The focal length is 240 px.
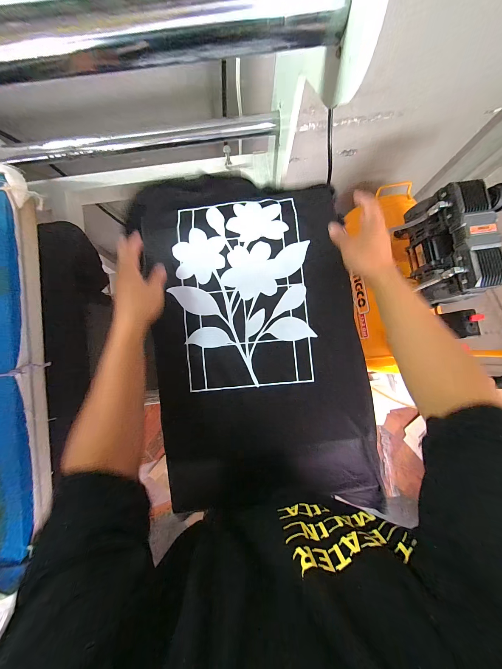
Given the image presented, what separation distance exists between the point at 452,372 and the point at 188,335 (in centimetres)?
40.8

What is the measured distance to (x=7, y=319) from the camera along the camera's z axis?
0.34 m

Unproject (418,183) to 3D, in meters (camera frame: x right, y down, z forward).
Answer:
(0.639, -0.575, 0.902)

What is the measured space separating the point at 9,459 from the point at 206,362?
0.997ft

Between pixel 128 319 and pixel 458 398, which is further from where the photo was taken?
pixel 128 319

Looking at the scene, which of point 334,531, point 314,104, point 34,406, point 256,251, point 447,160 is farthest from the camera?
point 447,160

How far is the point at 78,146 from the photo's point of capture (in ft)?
1.43

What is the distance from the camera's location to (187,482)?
0.46 m

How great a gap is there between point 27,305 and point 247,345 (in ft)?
1.16

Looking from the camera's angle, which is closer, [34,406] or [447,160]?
[34,406]

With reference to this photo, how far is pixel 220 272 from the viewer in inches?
18.34

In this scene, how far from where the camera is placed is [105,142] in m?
0.44

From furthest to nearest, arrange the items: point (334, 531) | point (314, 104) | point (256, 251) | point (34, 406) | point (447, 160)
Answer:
point (447, 160), point (314, 104), point (256, 251), point (34, 406), point (334, 531)

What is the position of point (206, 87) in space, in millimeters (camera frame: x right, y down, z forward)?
(-95, -532, 510)

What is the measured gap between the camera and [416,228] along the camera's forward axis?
67.0 cm

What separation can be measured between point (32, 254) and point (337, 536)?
1.923 ft

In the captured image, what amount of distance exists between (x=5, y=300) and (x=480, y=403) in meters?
0.64

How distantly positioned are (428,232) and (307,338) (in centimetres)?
50.8

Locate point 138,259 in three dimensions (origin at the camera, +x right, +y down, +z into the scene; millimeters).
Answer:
(-188, -126, 397)

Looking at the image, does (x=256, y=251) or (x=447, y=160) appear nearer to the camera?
(x=256, y=251)

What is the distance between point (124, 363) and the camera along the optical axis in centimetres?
35.0

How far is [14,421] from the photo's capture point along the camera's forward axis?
0.33 meters

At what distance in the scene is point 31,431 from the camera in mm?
343
